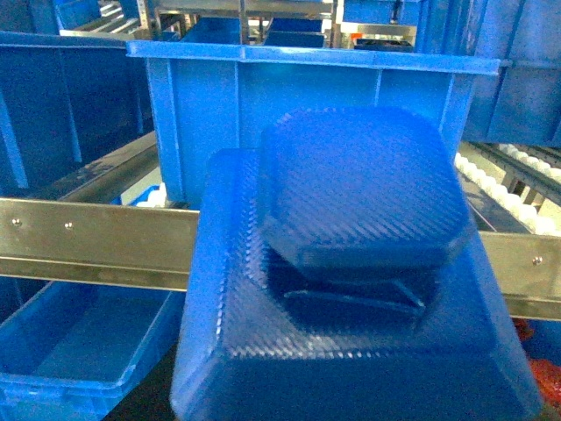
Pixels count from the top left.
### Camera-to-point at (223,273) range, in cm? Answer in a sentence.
Seen from the camera, the point at (223,273) lies at a depth of 7.2 cm.

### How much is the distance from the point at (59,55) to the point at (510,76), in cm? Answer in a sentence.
The point at (59,55) and the point at (510,76) sit about 77.3 cm from each other.

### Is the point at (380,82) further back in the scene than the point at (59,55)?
No.

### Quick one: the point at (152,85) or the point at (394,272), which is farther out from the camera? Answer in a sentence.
Of the point at (394,272) and the point at (152,85), the camera is farther from the point at (152,85).

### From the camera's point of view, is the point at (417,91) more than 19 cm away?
Yes.

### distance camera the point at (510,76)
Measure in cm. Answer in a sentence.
Seen from the camera, the point at (510,76) lies at a depth of 70.1 cm.

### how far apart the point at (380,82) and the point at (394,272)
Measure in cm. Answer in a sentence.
As the crow flies, the point at (380,82) to the point at (394,272) is 30.2 cm.

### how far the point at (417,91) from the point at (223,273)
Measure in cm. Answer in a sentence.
The vector from the point at (417,91) to the point at (223,273) has a length of 31.5 cm.

